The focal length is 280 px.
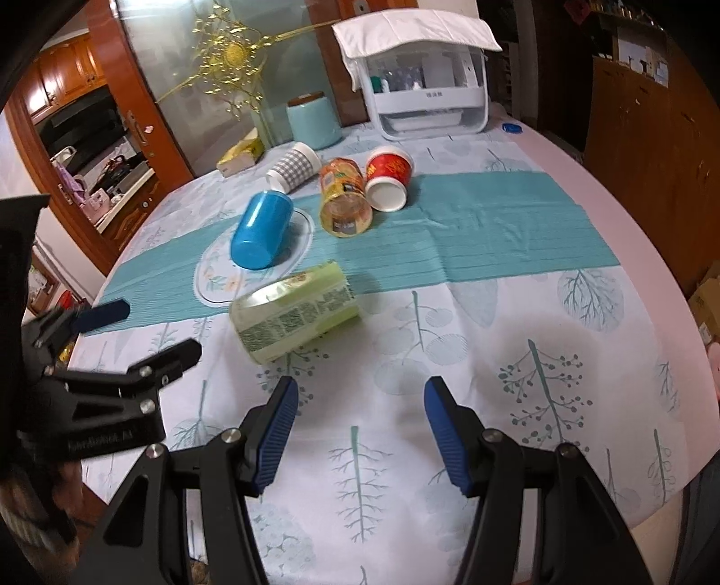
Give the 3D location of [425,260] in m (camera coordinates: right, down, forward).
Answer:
(0.069, -0.053, 0.289)

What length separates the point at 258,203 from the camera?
0.328 meters

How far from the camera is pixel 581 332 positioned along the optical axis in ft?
0.653

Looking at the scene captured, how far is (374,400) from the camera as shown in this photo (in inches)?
8.41

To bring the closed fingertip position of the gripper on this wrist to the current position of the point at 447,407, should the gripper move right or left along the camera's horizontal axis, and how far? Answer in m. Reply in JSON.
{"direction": "right", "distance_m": 0.031}

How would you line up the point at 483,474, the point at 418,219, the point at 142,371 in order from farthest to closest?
the point at 418,219, the point at 142,371, the point at 483,474

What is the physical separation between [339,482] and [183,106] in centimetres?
97.4

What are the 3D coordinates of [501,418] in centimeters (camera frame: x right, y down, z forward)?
(10.9, 8.4, 18.1)

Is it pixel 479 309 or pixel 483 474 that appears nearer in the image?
pixel 483 474

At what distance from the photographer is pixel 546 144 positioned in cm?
42.2

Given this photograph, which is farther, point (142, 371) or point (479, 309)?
point (479, 309)

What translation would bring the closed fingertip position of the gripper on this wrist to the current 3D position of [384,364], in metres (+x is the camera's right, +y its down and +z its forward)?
(0.019, 0.010, 0.101)

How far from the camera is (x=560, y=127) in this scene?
73.03 inches

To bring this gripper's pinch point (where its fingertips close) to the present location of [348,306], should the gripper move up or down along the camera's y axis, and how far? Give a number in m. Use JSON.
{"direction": "up", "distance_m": 0.039}

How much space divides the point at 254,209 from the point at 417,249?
0.214 meters

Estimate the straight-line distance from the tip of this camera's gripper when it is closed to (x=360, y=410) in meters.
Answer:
0.093

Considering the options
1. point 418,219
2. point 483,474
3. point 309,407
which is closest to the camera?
point 483,474

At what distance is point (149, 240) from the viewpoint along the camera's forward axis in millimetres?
528

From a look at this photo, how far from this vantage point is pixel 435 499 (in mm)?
158

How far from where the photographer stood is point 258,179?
0.533m

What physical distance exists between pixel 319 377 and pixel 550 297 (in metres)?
0.237

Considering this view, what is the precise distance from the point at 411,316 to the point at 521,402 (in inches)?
4.94

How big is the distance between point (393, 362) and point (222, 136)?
84.8 centimetres

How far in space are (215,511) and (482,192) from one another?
0.425 metres

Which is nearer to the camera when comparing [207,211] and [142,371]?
[142,371]

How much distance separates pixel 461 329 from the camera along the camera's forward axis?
9.19 inches

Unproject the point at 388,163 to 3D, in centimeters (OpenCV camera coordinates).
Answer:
(3.6, -19.2, 32.4)
